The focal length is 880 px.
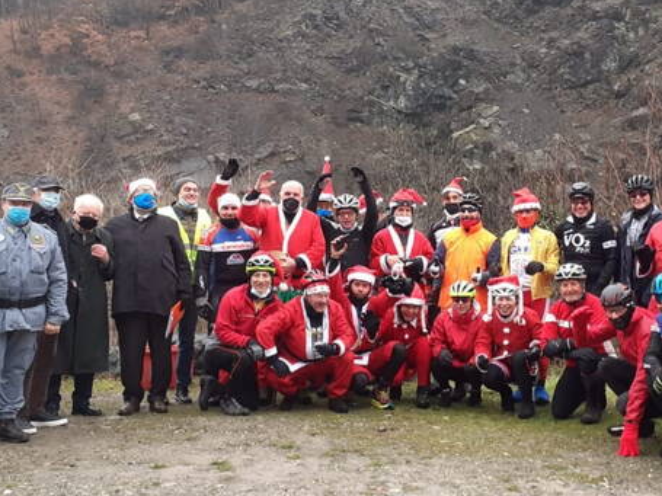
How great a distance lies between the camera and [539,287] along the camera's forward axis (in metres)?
9.27

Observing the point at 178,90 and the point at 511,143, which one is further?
the point at 178,90

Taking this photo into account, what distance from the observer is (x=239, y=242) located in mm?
9114

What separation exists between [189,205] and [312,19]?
35.6 metres

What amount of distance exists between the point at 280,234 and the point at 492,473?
3810 millimetres

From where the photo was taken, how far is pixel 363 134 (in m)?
37.7

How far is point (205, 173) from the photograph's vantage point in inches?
1364

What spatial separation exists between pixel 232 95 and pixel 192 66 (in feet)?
10.2

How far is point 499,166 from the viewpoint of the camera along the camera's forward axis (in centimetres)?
2794

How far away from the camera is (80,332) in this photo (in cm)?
833

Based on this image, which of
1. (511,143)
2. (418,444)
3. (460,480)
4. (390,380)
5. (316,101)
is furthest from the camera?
(316,101)

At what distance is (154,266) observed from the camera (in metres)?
8.32

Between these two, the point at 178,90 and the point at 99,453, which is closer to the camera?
the point at 99,453

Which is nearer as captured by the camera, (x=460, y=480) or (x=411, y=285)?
(x=460, y=480)

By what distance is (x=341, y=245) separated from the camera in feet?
30.9

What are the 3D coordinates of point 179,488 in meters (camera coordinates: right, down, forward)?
(-1.01, 1.61, 5.99)

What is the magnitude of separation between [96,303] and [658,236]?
5.32 meters

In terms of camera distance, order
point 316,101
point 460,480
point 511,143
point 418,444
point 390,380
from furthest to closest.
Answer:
point 316,101 > point 511,143 > point 390,380 > point 418,444 > point 460,480

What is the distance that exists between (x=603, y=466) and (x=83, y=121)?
3556 cm

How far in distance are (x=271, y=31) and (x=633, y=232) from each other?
3655 centimetres

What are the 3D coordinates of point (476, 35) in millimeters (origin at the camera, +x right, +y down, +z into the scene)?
(6713, -9805, 40547)

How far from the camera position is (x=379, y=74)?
39.6 meters

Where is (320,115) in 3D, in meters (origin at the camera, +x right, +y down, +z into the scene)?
(-0.44, -5.80, 38.88)
